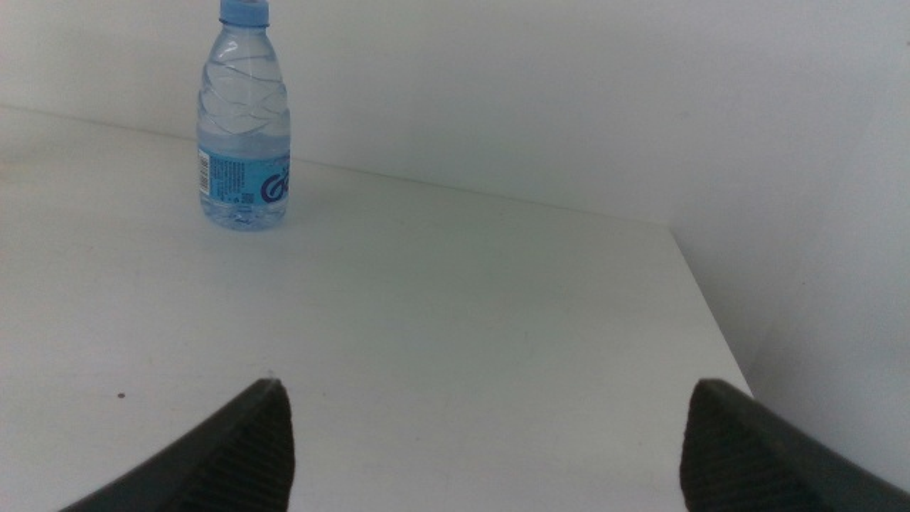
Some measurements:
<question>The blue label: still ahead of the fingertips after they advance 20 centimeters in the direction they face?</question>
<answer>Yes</answer>
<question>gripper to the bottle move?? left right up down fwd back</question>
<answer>Left 16 centimeters, up 0 centimeters and forward 37 centimeters</answer>
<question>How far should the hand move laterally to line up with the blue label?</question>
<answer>Left 17 centimeters</answer>
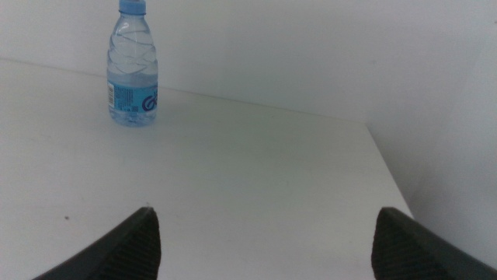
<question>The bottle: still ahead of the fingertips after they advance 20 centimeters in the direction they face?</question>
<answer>Yes</answer>
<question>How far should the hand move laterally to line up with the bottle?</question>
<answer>Left 16 centimeters</answer>
